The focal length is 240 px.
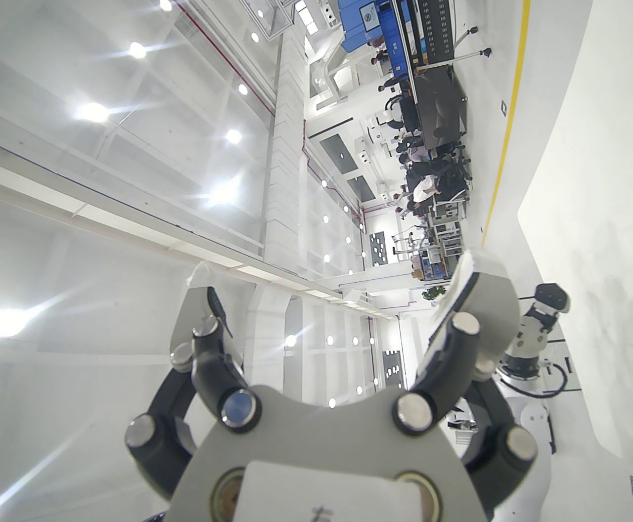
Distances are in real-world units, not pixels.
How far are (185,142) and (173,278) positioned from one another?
2.163 meters

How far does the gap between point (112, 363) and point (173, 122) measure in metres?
3.402

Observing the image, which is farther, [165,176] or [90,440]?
[165,176]

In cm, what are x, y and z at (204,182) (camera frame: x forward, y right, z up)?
(382.9, -189.4, 110.2)

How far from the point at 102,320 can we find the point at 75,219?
3.650 ft

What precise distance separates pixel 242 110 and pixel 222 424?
19.491 ft

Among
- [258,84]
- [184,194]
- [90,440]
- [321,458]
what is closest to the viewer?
[321,458]

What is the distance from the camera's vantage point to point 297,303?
5057 mm

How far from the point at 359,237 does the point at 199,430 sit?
661.6cm

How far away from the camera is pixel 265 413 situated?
0.073 m

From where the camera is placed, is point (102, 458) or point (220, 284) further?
point (220, 284)

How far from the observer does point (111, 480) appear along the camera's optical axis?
2.116 metres

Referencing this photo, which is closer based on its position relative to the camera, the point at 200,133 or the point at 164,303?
the point at 164,303

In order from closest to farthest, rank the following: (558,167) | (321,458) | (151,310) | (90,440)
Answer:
1. (321,458)
2. (558,167)
3. (90,440)
4. (151,310)

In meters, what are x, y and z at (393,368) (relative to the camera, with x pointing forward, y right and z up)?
(7.269, 2.272, -3.678)

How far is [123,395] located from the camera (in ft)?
8.005

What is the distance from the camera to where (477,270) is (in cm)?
10.7

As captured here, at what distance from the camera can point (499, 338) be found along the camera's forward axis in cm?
9.4

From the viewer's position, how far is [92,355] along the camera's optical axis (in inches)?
87.49

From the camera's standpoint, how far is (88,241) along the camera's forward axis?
2.445 meters

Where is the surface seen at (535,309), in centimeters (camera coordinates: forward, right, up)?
(43.1, 40.8, -11.4)

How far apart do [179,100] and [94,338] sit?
11.949 ft

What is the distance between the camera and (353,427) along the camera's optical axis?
2.66 inches
